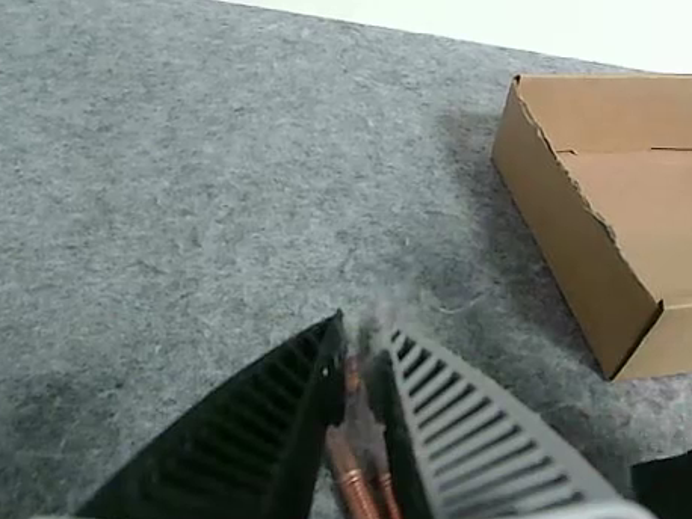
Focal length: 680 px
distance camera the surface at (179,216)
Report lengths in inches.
12.4 inches

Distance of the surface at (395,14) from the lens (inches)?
17.6 inches

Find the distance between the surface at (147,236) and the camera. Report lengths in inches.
12.1 inches

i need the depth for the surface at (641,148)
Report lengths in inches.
14.9 inches

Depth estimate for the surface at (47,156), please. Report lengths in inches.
13.2 inches

